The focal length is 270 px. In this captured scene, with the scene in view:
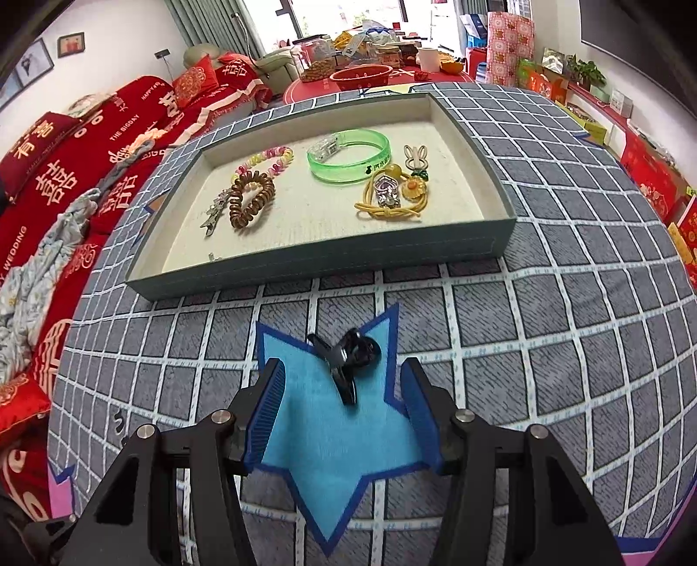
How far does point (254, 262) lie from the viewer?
150 mm

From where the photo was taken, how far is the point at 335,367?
0.129 meters

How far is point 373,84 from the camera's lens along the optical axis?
0.540 m

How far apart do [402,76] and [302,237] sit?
0.884 metres

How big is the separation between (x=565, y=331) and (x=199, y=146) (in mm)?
562

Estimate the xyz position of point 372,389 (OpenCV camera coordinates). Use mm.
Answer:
(16, 46, 128)

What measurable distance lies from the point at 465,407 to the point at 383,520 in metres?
0.068

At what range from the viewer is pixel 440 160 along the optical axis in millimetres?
200

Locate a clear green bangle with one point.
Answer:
[348,155]

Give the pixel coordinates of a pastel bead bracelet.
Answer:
(268, 158)

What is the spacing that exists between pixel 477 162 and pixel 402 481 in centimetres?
20.2

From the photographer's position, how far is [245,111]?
1522mm

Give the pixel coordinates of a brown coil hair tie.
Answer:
(252, 198)

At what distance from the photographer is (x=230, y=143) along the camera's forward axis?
27.2 centimetres

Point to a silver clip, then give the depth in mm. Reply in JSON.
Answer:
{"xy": [216, 213], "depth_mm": 223}

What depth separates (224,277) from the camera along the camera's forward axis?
166 millimetres

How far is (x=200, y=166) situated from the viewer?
27.4 centimetres

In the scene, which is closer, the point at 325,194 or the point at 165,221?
the point at 325,194

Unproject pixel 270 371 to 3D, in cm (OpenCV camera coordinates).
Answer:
(-3.0, 3.1, 10.7)

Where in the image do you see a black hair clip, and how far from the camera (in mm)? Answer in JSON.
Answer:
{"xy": [348, 361], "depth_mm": 128}

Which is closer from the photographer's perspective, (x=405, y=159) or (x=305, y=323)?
(x=305, y=323)
